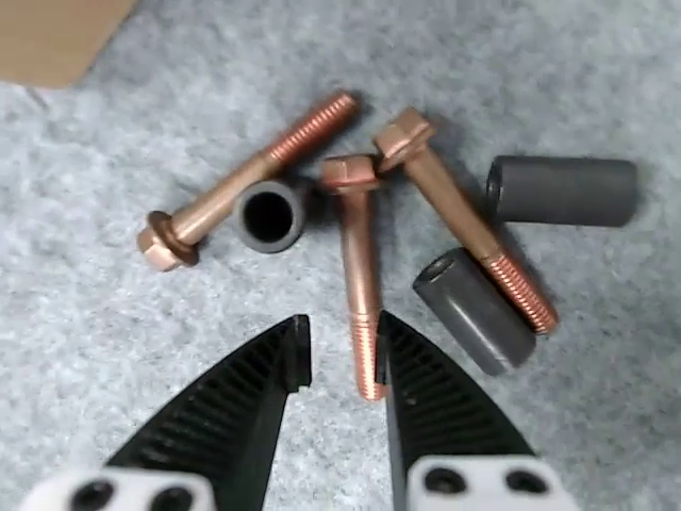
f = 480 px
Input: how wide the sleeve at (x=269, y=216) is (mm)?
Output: 19 mm
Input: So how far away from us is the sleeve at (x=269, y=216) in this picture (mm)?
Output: 141 mm
